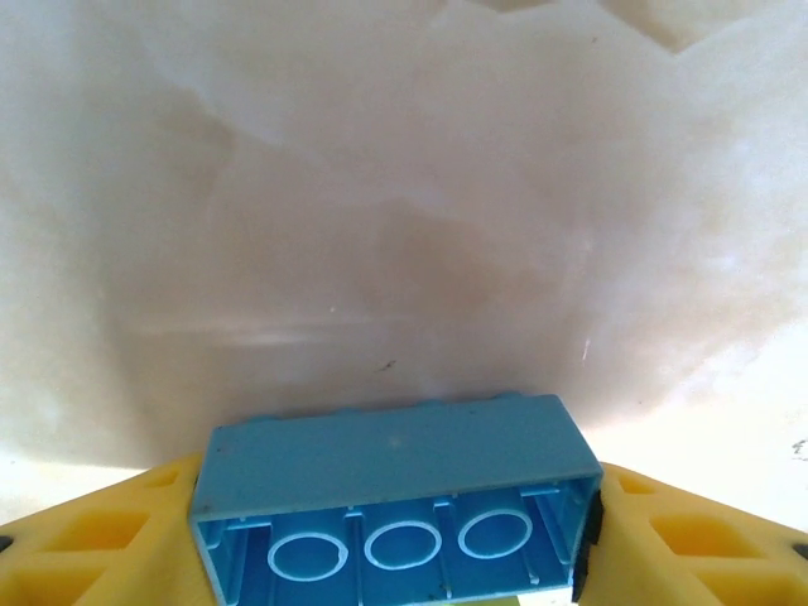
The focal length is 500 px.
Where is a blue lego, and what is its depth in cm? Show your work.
Position in the image: (433, 501)
Edges: (191, 522), (598, 488)
Apparent span = √((598 − 191)² + (522 − 488)²) = 408 px
Physical span ≈ 6.5 cm
Distance from the camera = focal length × physical span ÷ apparent span = 500 × 6.5 ÷ 408 = 8.0 cm
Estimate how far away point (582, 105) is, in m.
0.073
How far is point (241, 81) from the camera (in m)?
0.066
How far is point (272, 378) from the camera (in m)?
0.091
